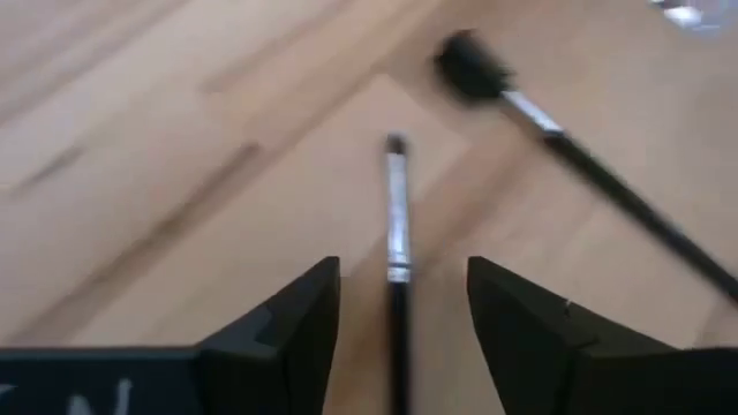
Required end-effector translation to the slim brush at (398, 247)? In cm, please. The move is 0.2 cm left, 0.5 cm up and 0.9 cm forward.
